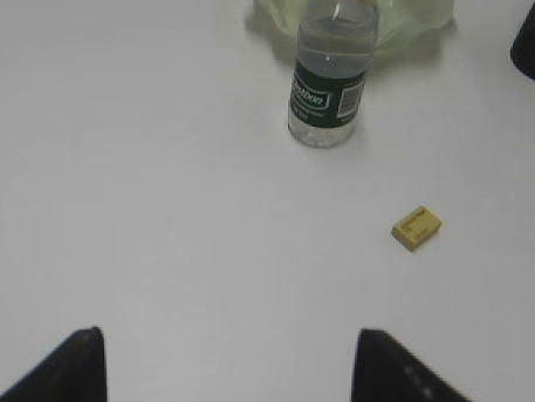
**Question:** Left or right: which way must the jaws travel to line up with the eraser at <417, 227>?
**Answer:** right

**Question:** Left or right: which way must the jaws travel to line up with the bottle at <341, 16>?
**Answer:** right

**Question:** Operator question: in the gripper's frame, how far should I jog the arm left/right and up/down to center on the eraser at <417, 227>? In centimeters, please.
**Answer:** right 14.8 cm, down 9.1 cm

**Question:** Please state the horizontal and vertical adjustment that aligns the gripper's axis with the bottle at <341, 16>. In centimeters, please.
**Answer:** right 8.5 cm, up 5.8 cm

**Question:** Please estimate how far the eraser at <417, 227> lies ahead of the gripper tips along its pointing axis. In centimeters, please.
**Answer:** around 30.3 cm

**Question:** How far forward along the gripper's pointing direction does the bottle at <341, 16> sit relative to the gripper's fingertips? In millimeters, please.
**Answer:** around 333 mm

